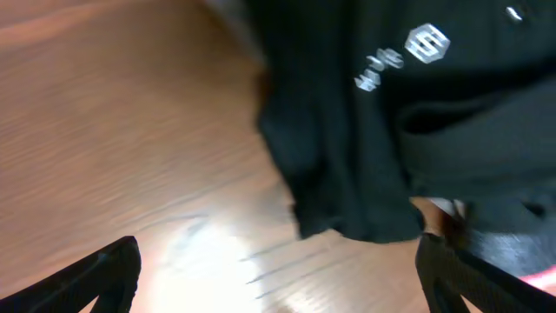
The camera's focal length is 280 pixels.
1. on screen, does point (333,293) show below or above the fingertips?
Below.
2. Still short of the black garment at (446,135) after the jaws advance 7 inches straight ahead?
Nope.
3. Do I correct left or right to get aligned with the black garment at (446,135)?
right
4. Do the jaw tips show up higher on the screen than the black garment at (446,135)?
Nope.
